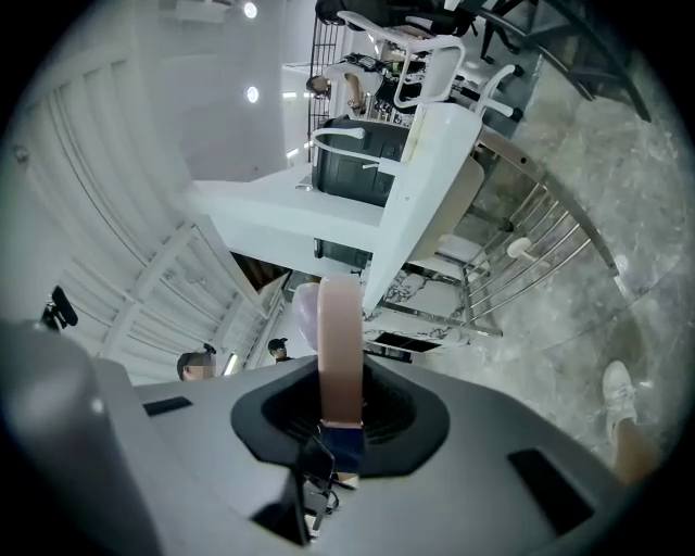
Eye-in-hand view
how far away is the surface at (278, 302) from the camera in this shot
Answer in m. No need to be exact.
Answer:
about 4.15 meters
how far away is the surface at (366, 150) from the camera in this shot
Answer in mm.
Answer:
about 876 millimeters
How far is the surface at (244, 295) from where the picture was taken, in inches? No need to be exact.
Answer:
about 110 inches
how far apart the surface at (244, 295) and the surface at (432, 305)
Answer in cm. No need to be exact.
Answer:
about 307 centimeters
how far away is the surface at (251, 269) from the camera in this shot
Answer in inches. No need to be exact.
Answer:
about 113 inches
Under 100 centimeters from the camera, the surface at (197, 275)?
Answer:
no
